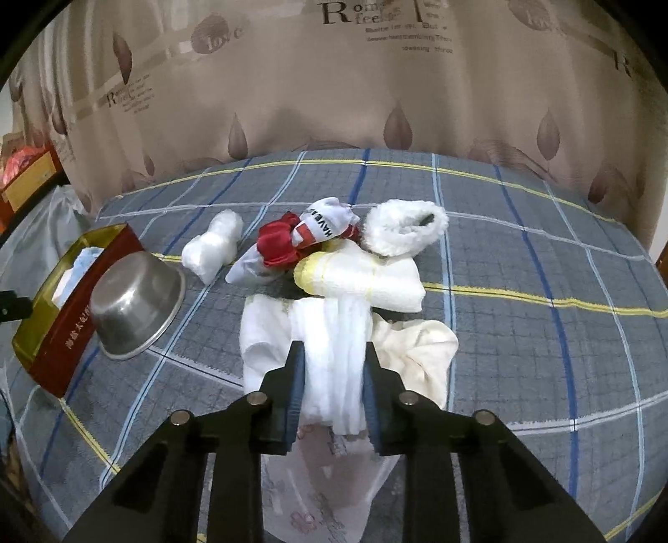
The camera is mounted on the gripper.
> Okay, the bowl at (134, 301) versus the spot at pixel (115, 250): which one's closer to the camera?
the bowl at (134, 301)
> Given the spot at pixel (317, 311) and the spot at pixel (148, 318), return the one farther from the camera.
the spot at pixel (148, 318)
> Of the spot at pixel (444, 317) and the spot at pixel (158, 162), which sits deeper in the scene?
the spot at pixel (158, 162)
> Which is further into the scene, the spot at pixel (542, 376) or the spot at pixel (468, 284)?
the spot at pixel (468, 284)
> Report the point-to-point distance between the bowl at (134, 301) and the spot at pixel (468, 284).
284 millimetres
